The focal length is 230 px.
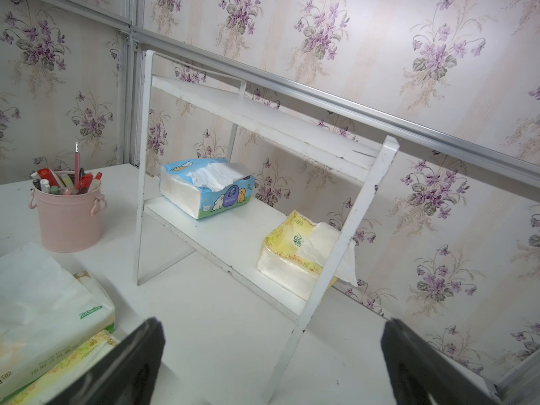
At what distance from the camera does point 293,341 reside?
0.270 meters

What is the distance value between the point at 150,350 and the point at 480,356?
74.5 cm

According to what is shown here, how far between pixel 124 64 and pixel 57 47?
16.0 centimetres

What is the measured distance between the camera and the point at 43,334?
0.892 ft

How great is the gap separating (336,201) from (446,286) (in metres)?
0.300

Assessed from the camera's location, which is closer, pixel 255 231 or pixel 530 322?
pixel 255 231

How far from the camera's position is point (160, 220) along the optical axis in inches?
13.36

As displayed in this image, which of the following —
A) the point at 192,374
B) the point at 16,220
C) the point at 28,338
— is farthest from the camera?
the point at 16,220

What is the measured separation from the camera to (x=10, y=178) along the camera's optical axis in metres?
0.577

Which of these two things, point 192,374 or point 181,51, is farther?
point 181,51

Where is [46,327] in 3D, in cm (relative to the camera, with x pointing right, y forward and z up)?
(-27.5, 27.7, -14.3)

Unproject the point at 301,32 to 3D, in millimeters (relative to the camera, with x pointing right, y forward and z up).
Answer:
(71, 512, 359)

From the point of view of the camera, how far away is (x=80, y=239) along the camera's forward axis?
0.433 metres

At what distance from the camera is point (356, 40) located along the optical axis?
475mm

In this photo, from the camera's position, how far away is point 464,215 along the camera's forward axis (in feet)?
1.552

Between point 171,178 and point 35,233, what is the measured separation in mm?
334

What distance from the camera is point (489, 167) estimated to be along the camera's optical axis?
0.402m

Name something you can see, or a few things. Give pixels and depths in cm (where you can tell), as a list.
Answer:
- blue-and-white tissue pack (208, 189): 34.3 cm
- pink pen cup (67, 217): 40.2 cm
- white shelf (258, 115)
